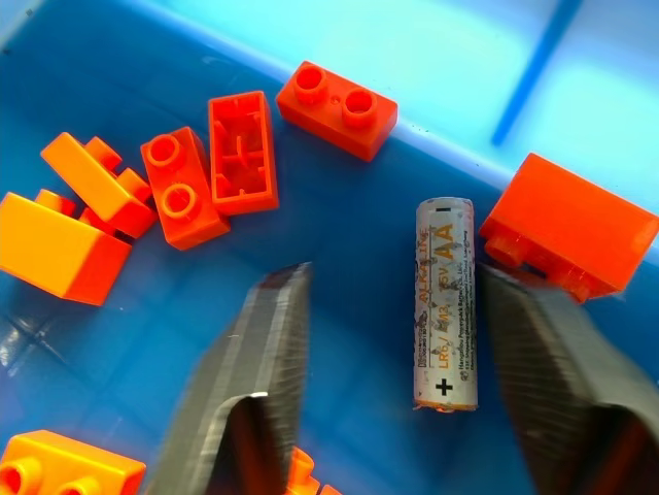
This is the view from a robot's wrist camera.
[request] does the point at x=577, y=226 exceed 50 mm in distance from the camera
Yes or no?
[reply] yes
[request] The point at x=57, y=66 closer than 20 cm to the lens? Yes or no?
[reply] yes
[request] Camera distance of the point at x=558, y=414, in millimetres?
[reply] ~64 mm
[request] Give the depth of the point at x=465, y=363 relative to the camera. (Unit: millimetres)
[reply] ~93 mm
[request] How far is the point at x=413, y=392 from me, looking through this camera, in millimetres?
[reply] ~103 mm
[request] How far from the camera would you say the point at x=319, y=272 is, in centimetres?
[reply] ~11.4 cm
